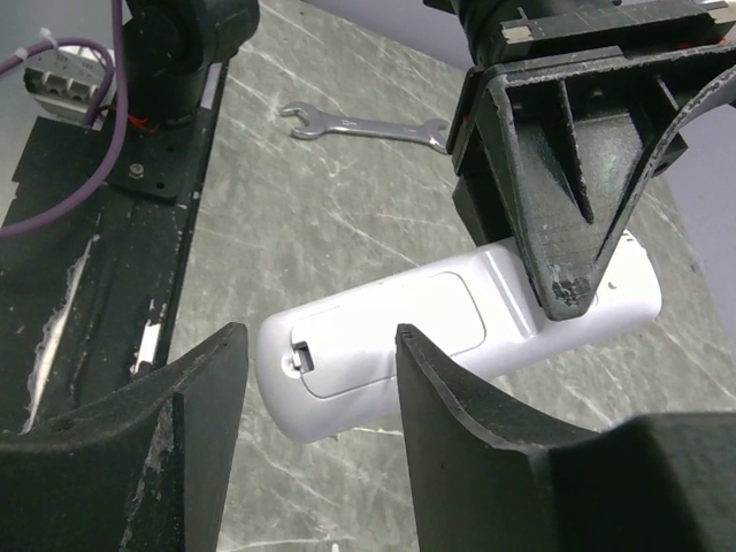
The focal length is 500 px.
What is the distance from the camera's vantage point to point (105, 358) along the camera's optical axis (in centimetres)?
32.4

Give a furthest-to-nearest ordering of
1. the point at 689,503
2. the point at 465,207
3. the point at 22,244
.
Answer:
the point at 22,244
the point at 465,207
the point at 689,503

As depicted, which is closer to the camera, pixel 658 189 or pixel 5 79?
pixel 5 79

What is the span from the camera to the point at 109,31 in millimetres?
443

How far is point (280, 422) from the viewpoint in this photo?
0.525ft

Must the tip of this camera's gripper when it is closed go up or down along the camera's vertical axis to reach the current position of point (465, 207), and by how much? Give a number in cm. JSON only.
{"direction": "up", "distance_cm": 4.7}

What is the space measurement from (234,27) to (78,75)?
6.26 inches

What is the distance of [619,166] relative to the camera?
0.176 m

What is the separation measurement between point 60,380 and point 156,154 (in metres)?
0.193

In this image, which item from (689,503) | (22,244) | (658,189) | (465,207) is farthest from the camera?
(658,189)

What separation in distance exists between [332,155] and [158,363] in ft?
0.897

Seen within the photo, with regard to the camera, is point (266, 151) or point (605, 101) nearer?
point (605, 101)

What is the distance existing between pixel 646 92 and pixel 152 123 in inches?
14.25

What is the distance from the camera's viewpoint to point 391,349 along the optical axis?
160 mm

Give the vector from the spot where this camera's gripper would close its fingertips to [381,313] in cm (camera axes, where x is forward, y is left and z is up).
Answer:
(1.5, -1.9, 0.6)

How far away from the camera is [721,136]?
776 mm

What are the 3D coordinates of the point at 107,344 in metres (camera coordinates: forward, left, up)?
(0.328, 0.177, -0.047)

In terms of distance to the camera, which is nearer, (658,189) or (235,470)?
(235,470)

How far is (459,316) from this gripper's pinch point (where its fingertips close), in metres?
0.048

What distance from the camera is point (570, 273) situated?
0.536ft

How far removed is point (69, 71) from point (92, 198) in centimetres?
12.4

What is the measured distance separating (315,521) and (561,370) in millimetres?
304

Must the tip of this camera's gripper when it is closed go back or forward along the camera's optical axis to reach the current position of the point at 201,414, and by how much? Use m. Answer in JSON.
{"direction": "back", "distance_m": 0.052}

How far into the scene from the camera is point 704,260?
2.485 feet

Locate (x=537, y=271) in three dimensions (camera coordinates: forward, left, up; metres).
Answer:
(0.163, -0.054, 0.001)

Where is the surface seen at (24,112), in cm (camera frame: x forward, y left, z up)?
(36.9, 26.8, 12.8)

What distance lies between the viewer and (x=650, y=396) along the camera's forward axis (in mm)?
570
